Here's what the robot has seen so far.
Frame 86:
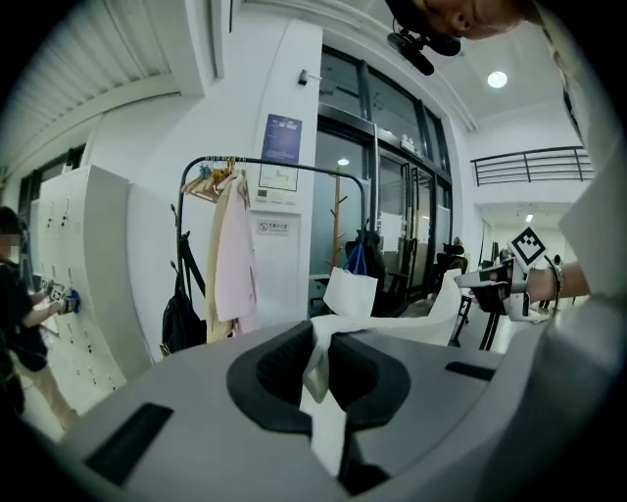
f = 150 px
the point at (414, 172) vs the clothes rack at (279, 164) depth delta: 1.3 metres
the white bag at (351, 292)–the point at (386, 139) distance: 2.2 metres
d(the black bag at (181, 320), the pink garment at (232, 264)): 0.5 metres
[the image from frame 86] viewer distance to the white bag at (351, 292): 0.8 metres
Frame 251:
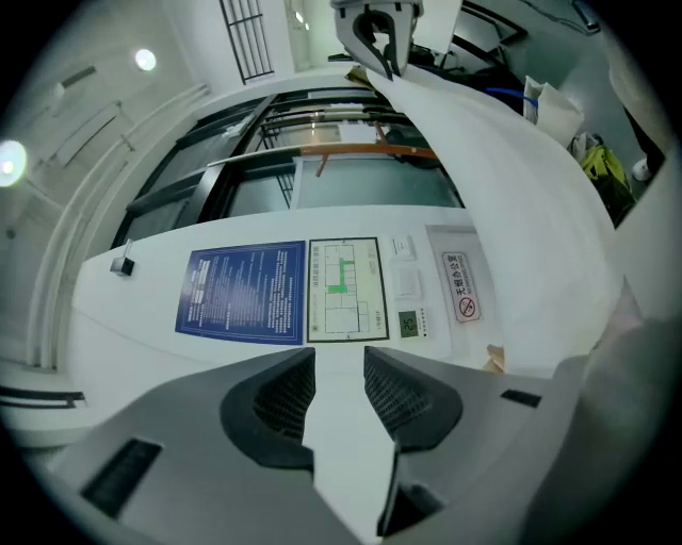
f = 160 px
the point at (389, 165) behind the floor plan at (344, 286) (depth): 0.7 metres
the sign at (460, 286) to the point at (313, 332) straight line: 0.5 metres
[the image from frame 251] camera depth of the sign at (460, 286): 0.5 metres
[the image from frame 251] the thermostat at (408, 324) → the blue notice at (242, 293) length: 0.5 metres
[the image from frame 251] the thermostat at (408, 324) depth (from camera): 0.4 metres
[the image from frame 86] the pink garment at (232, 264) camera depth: 0.5 metres
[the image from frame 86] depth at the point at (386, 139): 1.7 metres
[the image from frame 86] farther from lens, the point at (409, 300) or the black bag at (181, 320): the point at (409, 300)
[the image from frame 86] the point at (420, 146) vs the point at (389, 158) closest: the point at (389, 158)
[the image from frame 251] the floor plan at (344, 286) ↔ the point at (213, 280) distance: 0.4 metres
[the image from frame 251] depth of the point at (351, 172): 1.1 metres
